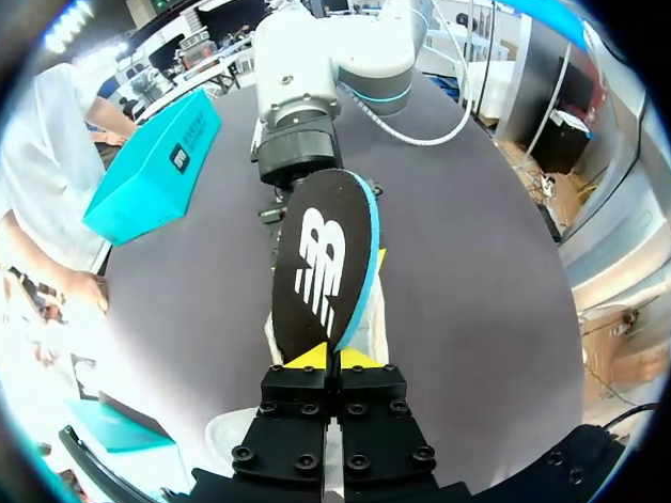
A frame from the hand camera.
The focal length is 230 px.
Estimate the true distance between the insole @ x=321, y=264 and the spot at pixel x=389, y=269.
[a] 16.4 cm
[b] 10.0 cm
a
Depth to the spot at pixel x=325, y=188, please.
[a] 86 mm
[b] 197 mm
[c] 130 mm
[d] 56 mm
c
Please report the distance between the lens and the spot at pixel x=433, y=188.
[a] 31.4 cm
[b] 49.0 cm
a
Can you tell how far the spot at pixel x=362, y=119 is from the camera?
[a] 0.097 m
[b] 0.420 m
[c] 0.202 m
b
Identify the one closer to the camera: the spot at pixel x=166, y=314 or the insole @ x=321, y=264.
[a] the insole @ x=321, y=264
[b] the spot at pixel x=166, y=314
a
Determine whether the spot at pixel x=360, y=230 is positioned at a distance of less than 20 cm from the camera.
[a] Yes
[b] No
a
